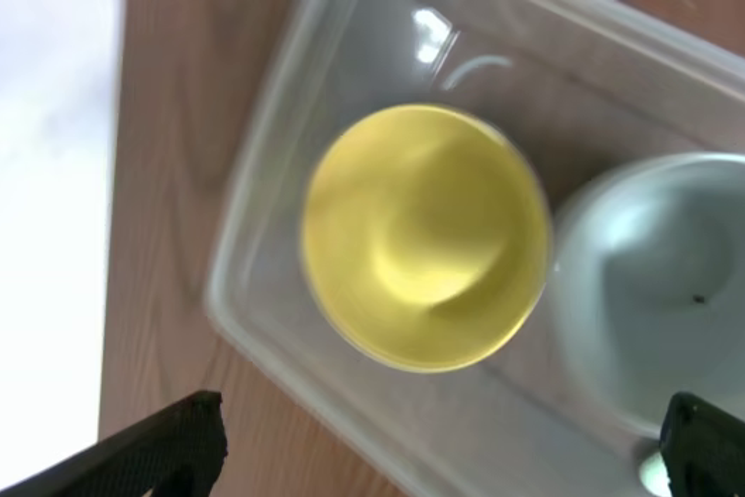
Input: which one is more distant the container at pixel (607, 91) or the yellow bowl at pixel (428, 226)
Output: The yellow bowl, it's more distant.
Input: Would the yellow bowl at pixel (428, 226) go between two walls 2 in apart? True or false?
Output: False
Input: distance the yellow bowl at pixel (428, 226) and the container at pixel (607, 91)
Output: 4.5 in
